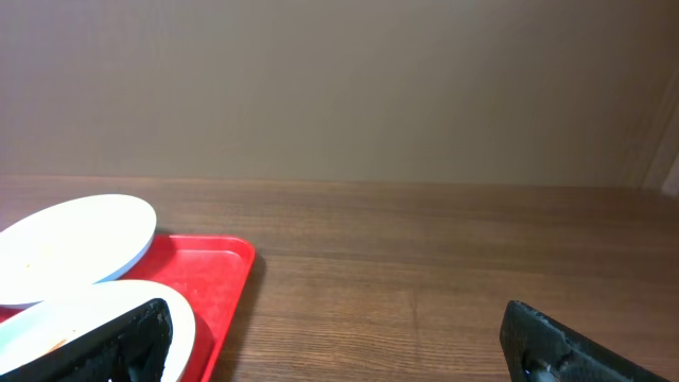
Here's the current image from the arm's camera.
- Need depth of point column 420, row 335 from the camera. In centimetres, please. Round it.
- Approx. 32 centimetres
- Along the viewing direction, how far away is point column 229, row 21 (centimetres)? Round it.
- Approx. 52 centimetres
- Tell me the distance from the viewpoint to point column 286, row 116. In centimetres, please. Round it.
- Approx. 59 centimetres
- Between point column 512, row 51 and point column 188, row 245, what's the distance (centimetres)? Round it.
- Approx. 55 centimetres
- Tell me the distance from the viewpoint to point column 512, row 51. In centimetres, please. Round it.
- Approx. 53 centimetres
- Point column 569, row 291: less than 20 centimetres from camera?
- No
